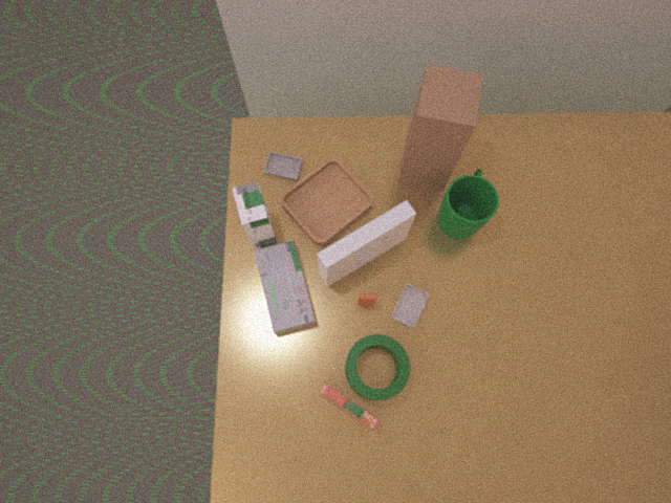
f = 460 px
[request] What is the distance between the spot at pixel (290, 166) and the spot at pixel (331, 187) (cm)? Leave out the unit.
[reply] 10
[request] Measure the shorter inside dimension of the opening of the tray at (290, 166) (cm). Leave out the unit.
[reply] 5
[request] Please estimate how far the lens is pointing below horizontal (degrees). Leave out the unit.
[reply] 72
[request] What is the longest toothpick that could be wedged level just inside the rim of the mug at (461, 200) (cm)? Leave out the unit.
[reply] 9
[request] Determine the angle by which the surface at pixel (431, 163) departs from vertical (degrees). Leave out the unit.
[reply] 0
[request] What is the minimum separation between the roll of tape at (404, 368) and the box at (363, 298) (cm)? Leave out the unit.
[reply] 6
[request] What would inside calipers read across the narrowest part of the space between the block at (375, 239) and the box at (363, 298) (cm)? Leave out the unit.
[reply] 5
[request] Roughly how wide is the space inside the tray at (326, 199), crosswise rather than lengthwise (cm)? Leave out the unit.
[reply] 12
